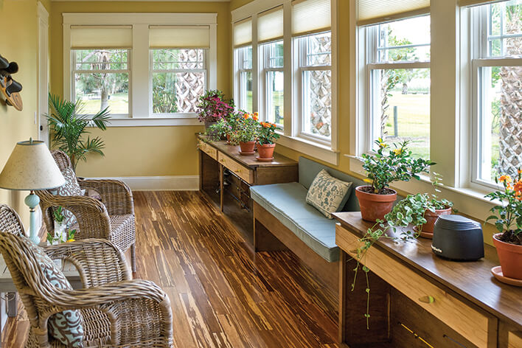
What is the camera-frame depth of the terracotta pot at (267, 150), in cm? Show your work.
Opposite edges: (256, 146), (275, 146)
Real size across the line of sight ≈ 16.7 cm
Apparent size = 275 − 256 = 19 px
Focal length ≈ 590 px
Distance = focal length × real size ÷ apparent size = 590 × 16.7 ÷ 19 = 518.6 cm
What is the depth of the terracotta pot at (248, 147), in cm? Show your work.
Opposite edges: (239, 145), (255, 145)
Real size across the line of sight ≈ 15.5 cm
Apparent size = 255 − 239 = 16 px
Distance = focal length × real size ÷ apparent size = 590 × 15.5 ÷ 16 = 571.6 cm
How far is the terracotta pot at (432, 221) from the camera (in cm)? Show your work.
Opposite edges: (451, 207), (426, 238)
Real size across the line of sight ≈ 18.1 cm
Apparent size = √((451 − 426)² + (238 − 207)²) = 40 px
Distance = focal length × real size ÷ apparent size = 590 × 18.1 ÷ 40 = 267.0 cm
